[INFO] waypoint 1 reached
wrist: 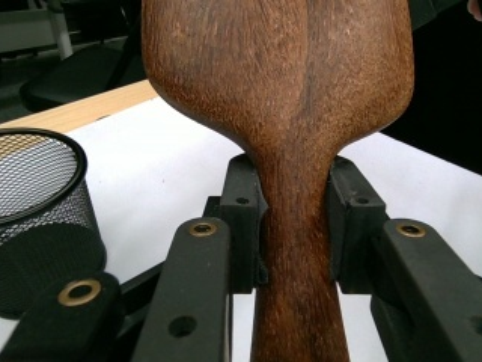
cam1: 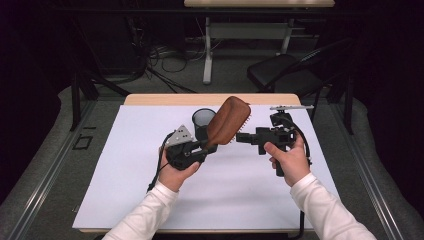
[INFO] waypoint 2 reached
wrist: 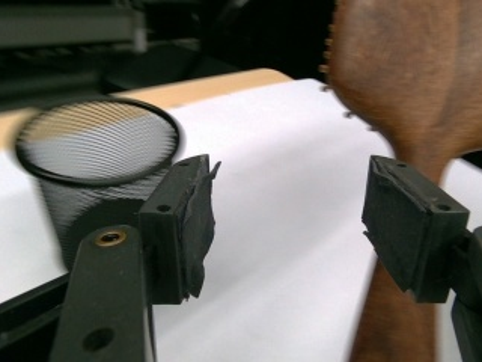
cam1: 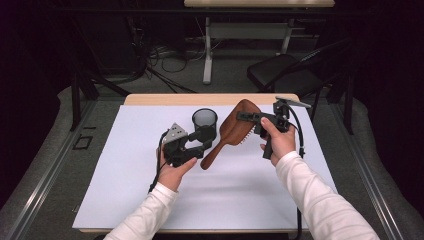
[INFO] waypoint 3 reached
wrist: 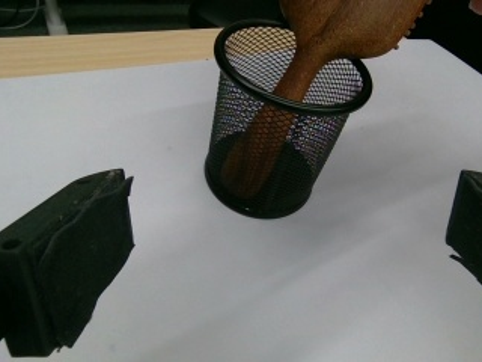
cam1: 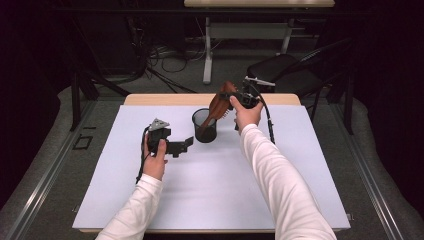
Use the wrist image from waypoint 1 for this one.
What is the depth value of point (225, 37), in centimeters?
Point (225, 37) sits about 8.2 centimeters away.
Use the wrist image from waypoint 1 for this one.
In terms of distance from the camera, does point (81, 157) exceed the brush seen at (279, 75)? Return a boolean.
true
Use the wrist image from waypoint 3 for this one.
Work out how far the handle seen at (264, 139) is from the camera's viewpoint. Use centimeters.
Its depth is about 17.6 centimeters.
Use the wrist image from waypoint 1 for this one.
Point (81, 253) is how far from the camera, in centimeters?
Looks like 23.2 centimeters.
